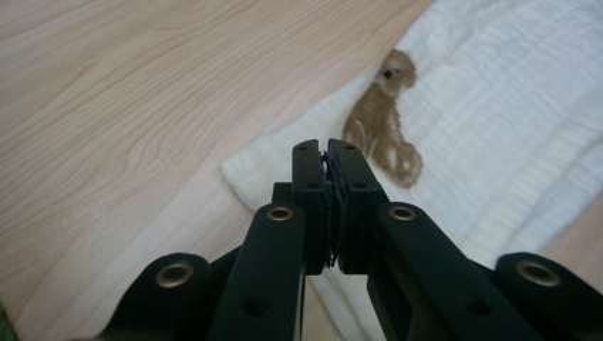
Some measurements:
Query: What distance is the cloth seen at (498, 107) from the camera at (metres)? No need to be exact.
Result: 0.18 metres
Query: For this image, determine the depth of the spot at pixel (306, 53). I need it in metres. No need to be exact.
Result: 0.20 metres
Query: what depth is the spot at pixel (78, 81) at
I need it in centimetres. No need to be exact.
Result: 19 centimetres
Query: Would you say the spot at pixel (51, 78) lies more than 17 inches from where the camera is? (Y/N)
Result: N
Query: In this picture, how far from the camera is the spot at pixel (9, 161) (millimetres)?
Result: 163 millimetres
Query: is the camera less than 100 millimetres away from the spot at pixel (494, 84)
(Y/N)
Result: N
